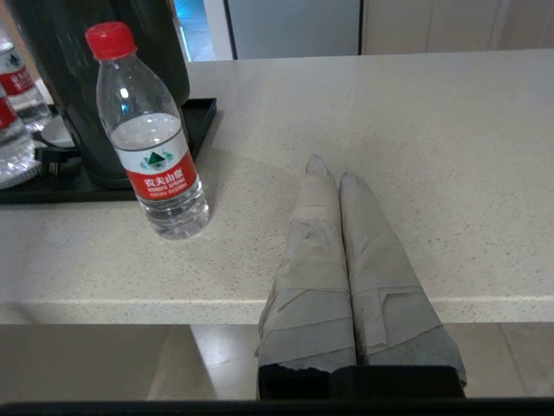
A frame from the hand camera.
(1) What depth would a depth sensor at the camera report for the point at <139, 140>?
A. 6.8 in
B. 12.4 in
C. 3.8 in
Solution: B.
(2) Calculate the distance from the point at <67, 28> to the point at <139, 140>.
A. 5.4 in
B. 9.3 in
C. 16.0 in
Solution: A.
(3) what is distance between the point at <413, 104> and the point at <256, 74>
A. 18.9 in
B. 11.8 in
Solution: B.
